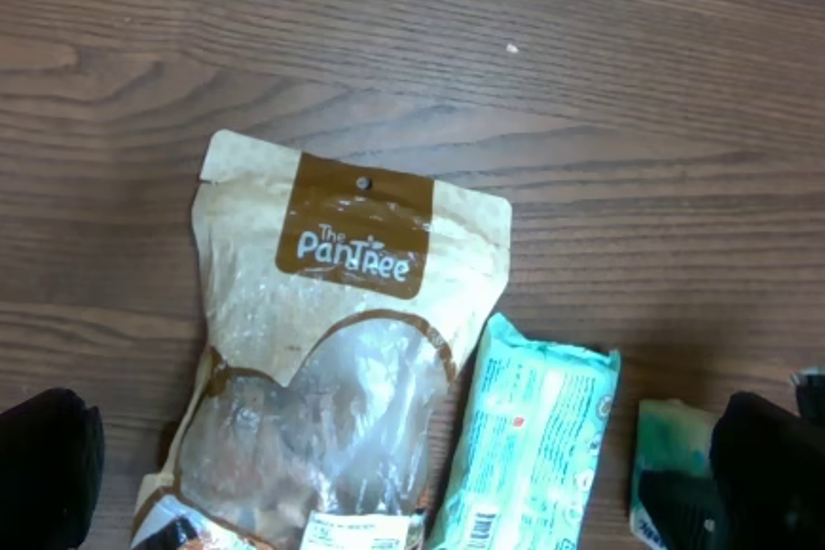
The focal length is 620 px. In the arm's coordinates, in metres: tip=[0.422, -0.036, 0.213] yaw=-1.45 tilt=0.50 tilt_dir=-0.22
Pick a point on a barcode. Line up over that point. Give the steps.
Barcode: at (484, 518)
Where the gripper would land: (308, 288)
Offset right in the image ~ 0.089 m
Offset up in the image ~ -0.116 m
Image right, in the arm's axes = (cos(yaw), sin(yaw)) = (cos(-1.45), sin(-1.45)) = (0.121, -0.993)
Image up, in the arm's axes = (-sin(yaw), cos(yaw)) = (0.993, 0.121)
Move = offset right * image right + offset up * image up = 0.089 * (0.121, -0.993) + (-0.116) * (0.993, 0.121) = (-0.104, -0.102) m
Goal = tip + move = (0.422, -0.036) + (-0.104, -0.102) = (0.318, -0.138) m
Length of the move = sqrt((-0.104)**2 + (-0.102)**2) = 0.146 m
Lined up already (within 0.02 m)? 0.146 >= 0.02, so no
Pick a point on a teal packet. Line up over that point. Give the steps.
Teal packet: at (526, 458)
Where the gripper would land: (308, 288)
Offset right in the image ~ 0.110 m
Offset up in the image ~ -0.087 m
Image right, in the arm's axes = (cos(yaw), sin(yaw)) = (cos(-1.45), sin(-1.45)) = (0.121, -0.993)
Image up, in the arm's axes = (-sin(yaw), cos(yaw)) = (0.993, 0.121)
Move = offset right * image right + offset up * image up = 0.110 * (0.121, -0.993) + (-0.087) * (0.993, 0.121) = (-0.073, -0.120) m
Goal = tip + move = (0.422, -0.036) + (-0.073, -0.120) = (0.349, -0.156) m
Length of the move = sqrt((-0.073)**2 + (-0.120)**2) = 0.140 m
Lined up already (within 0.02 m)? 0.140 >= 0.02, so no
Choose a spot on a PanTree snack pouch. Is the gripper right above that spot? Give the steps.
PanTree snack pouch: at (357, 255)
Where the gripper would land: (308, 288)
Offset right in the image ~ 0.023 m
Offset up in the image ~ 0.014 m
Image right, in the arm's axes = (cos(yaw), sin(yaw)) = (cos(-1.45), sin(-1.45)) = (0.121, -0.993)
Image up, in the arm's axes = (-sin(yaw), cos(yaw)) = (0.993, 0.121)
Move = offset right * image right + offset up * image up = 0.023 * (0.121, -0.993) + 0.014 * (0.993, 0.121) = (0.017, -0.021) m
Goal = tip + move = (0.422, -0.036) + (0.017, -0.021) = (0.439, -0.057) m
Length of the move = sqrt(0.017**2 + (-0.021)**2) = 0.027 m
Lined up (within 0.02 m)? 0.027 >= 0.02, so no
